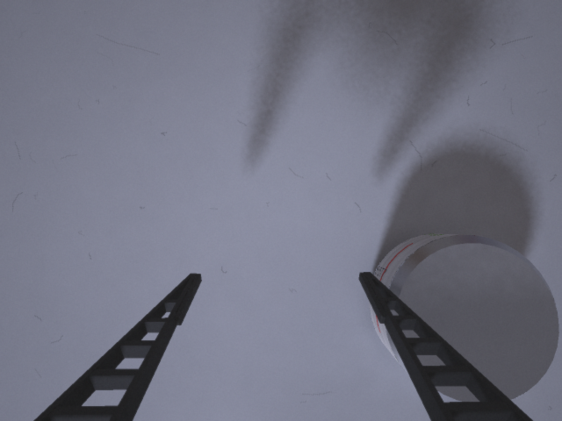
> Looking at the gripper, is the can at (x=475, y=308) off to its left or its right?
Right, judging by the image.
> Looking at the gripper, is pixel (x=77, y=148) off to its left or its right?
Left, judging by the image.
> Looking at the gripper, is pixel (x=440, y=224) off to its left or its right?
Right, judging by the image.
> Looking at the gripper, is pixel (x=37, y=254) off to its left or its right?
Left, judging by the image.
